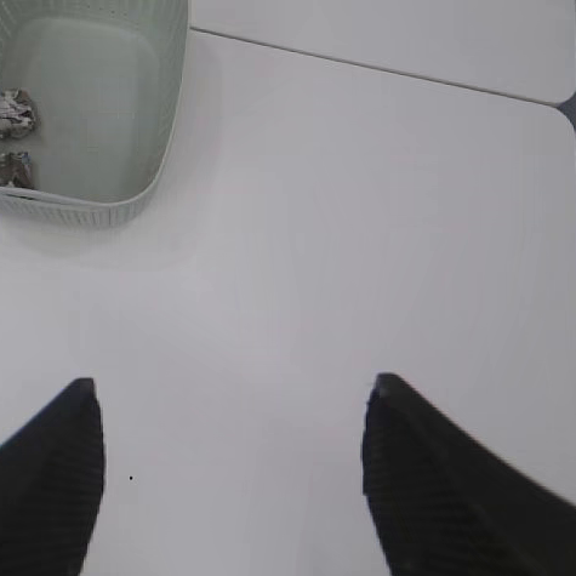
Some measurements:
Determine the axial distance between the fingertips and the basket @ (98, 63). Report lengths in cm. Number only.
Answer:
42.7
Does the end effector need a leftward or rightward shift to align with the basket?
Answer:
left
